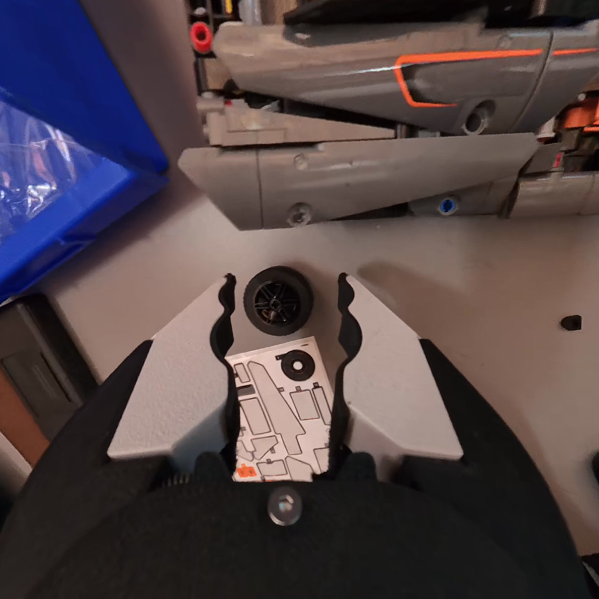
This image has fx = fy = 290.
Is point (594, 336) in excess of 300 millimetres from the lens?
nope
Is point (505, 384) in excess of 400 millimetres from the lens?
nope
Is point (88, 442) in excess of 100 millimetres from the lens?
nope
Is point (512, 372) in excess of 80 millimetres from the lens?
yep
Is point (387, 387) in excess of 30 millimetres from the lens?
yep
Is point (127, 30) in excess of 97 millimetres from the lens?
yep
